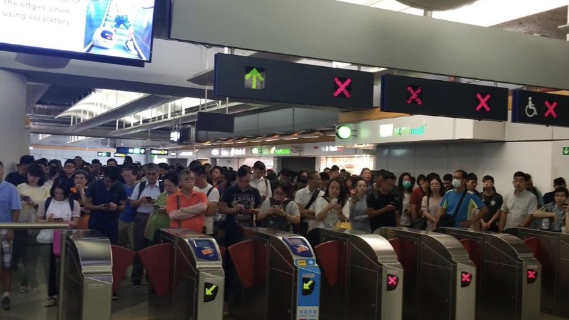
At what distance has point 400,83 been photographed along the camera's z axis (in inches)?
246

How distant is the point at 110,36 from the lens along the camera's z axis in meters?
5.10

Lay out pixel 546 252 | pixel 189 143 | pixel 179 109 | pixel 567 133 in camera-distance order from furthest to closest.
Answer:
pixel 189 143, pixel 179 109, pixel 567 133, pixel 546 252

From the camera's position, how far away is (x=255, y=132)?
62.1ft

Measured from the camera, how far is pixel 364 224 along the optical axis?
7.35 metres

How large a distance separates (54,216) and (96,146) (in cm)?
3146

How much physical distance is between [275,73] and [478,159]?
253 inches

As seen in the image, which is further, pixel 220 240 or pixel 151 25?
pixel 220 240

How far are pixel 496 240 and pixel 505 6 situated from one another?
2.72 meters

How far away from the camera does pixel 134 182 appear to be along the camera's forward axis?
915 cm

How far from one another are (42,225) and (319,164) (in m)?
12.8

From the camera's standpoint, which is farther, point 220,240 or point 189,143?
point 189,143

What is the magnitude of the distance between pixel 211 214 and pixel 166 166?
381 cm

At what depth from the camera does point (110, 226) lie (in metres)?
7.06

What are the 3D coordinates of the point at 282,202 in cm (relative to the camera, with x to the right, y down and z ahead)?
(-2, 48, 706)

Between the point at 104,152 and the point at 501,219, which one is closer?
the point at 501,219

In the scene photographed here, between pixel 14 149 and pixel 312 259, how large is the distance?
18.0 feet

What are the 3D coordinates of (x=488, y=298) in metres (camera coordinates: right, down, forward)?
(2.19, 1.49, 6.49)

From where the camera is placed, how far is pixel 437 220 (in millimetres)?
8311

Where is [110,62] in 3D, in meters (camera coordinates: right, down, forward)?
(-1.41, -0.80, 5.16)

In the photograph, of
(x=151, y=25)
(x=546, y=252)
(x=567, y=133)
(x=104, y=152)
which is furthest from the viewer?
(x=104, y=152)

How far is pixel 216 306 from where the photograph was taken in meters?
4.74

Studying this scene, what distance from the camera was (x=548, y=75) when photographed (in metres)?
6.43
